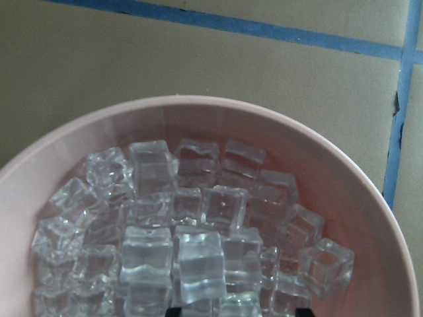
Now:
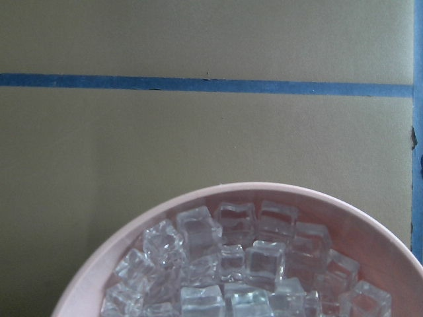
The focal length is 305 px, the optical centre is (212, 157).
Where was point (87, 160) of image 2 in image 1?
[38, 83]
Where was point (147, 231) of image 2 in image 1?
[91, 156]
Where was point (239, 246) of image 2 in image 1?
[197, 188]
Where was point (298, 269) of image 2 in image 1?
[259, 219]
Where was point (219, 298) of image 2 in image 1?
[168, 239]
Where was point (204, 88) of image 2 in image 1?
[180, 19]
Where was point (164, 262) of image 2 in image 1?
[109, 193]
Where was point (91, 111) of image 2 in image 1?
[47, 29]
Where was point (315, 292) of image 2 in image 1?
[274, 248]
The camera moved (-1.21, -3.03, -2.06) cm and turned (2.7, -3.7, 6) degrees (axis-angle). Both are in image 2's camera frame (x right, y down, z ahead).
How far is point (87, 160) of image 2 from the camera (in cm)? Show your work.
In image 1: (38, 83)
Lens distortion: small
With the camera's turn undone = (38, 83) rotated by (-2.7, 3.7, -6) degrees = (59, 117)
Parallax in y = 117 - 160 = -43 px
Pixels from centre = 117 - 157 = -40 px
Depth = (focal length * move down - pixels from centre * move ahead) / parallax = (305 * (-3.03) - (-40) * (-2.06)) / (-43) = (-924.15 - 82.4) / (-43) = -1006.55 / (-43) = 23.4 cm
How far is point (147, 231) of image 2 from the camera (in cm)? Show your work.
In image 1: (91, 156)
Lens distortion: small
With the camera's turn undone = (91, 156) rotated by (-2.7, 3.7, -6) degrees = (114, 182)
Parallax in y = 182 - 231 = -49 px
Pixels from centre = 182 - 157 = 25 px
Depth = (focal length * move down - pixels from centre * move ahead) / parallax = (305 * (-3.03) - 25 * (-2.06)) / (-49) = (-924.15 - (-51.5)) / (-49) = -872.65 / (-49) = 17.8 cm
